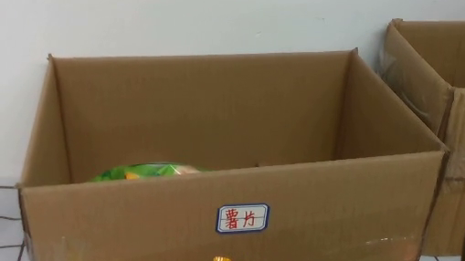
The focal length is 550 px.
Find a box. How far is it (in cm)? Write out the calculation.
Position in the image: (317, 193)
Edges: (21, 199), (434, 191)
Span in pixels = sqrt((434 - 21)^2 + (199 - 191)^2) = 413 px
Real span ≈ 30.5 cm
Distance from the camera = focal length * real span / span in pixels = 550 * 30.5 / 413 = 40.6 cm
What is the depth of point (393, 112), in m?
0.518
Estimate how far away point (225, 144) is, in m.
0.614
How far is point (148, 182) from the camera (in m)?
0.366
